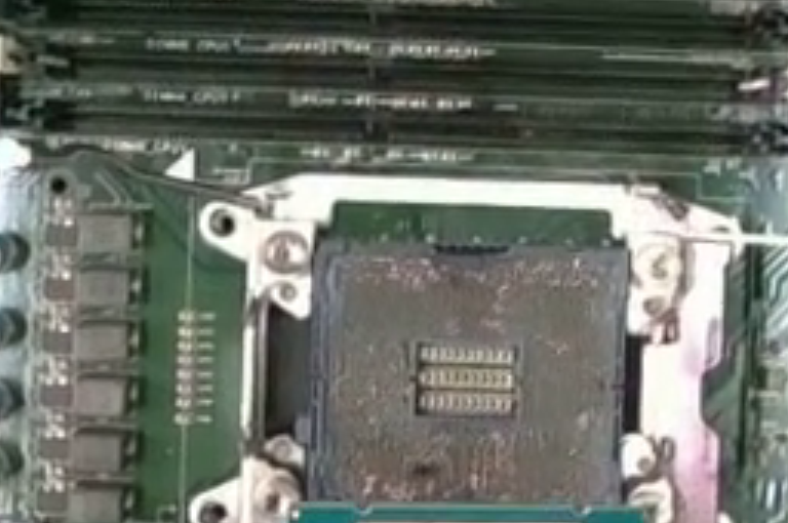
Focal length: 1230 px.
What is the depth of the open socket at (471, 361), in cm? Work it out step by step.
Actual size ≈ 6.2 cm
Edge pixels: (310, 352), (639, 371)
Apparent size = √((639 − 310)² + (371 − 352)²) = 330 px
Distance = focal length × actual size ÷ apparent size = 1230 × 6.2 ÷ 330 = 23.1 cm
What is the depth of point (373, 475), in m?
0.231
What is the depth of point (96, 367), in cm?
23.2
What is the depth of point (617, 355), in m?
0.230
